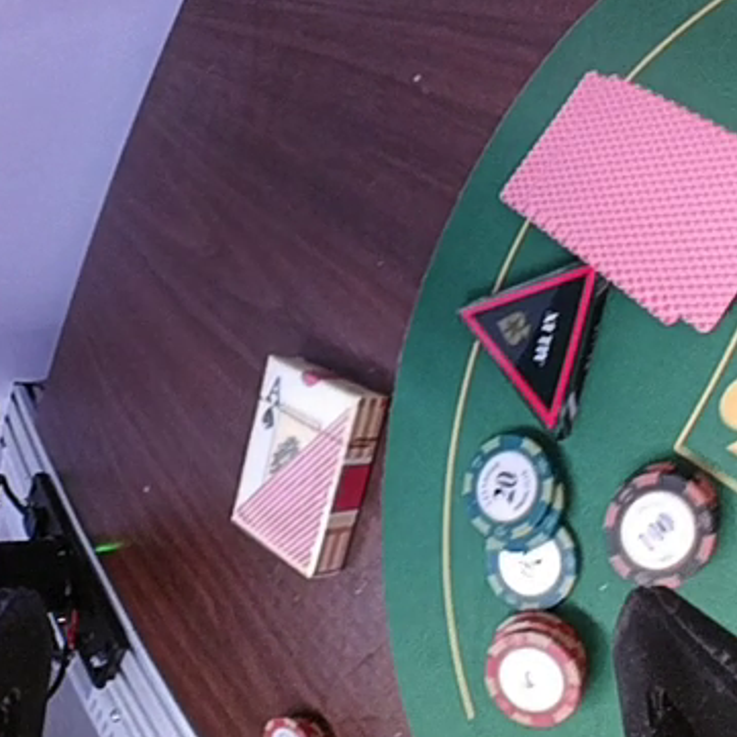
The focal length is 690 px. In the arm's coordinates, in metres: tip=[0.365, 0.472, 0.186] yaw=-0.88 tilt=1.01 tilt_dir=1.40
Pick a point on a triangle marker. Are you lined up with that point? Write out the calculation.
Triangle marker: at (537, 335)
Spot straight below the gripper: (678, 529)
Gap right in the picture ~ -0.047 m
Gap up in the picture ~ 0.073 m
Picture right, in the arm's axes = (cos(yaw), sin(yaw)) = (cos(-0.88), sin(-0.88)) = (0.637, -0.771)
Picture up, in the arm's axes = (-sin(yaw), cos(yaw)) = (0.771, 0.637)
Move = gap right * picture right + gap up * picture up = -0.047 * (0.637, -0.771) + 0.073 * (0.771, 0.637) = (0.026, 0.083) m
Goal = tip + move = (0.365, 0.472) + (0.026, 0.083) = (0.391, 0.555) m
Length of the move = sqrt(0.026**2 + 0.083**2) = 0.087 m
Lined up (within 0.02 m)? 0.087 >= 0.02, so no
